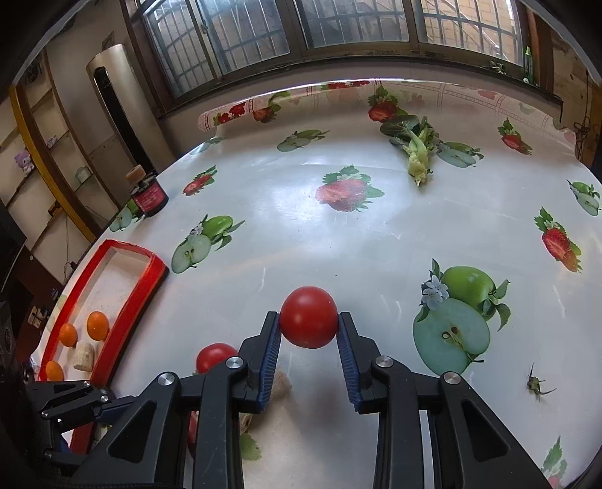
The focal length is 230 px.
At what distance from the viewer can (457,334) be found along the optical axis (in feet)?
0.420

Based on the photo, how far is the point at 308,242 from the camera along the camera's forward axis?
0.210 m

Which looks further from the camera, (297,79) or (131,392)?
(297,79)

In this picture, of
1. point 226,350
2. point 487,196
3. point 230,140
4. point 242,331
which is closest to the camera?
point 226,350

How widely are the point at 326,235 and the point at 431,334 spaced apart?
12.4 cm

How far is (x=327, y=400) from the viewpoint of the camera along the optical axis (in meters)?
0.124

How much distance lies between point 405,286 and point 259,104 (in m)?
0.421

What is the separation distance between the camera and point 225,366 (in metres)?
0.075

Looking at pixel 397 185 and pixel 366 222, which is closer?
pixel 366 222

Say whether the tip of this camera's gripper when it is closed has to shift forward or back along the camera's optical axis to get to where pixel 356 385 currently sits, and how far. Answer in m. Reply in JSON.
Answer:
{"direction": "back", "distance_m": 0.057}

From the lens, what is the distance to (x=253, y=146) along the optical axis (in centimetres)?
40.7

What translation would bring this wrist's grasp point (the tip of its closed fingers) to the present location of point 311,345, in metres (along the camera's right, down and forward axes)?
(0.001, 0.006, -0.019)

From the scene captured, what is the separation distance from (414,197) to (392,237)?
0.065 metres

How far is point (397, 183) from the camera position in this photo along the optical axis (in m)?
0.239

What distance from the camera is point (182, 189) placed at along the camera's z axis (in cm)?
37.3

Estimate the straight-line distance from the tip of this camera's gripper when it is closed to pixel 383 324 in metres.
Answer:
0.055

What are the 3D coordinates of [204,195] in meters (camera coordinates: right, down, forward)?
(-0.159, -0.099, 0.326)

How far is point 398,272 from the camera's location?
170 mm

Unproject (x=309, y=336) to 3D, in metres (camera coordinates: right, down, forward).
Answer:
(0.001, 0.037, 0.107)

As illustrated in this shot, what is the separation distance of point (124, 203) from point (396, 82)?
220.2 cm

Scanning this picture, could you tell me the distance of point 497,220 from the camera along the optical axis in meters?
0.174

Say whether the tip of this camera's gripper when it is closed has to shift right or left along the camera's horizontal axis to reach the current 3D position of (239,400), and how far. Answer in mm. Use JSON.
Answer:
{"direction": "left", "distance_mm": 24}

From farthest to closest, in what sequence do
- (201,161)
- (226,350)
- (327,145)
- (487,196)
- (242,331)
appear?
(201,161), (327,145), (487,196), (242,331), (226,350)

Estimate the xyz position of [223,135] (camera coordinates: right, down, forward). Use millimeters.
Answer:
(-208, -310, 495)

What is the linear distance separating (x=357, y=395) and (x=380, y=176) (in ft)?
0.806

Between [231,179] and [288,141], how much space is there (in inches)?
5.21
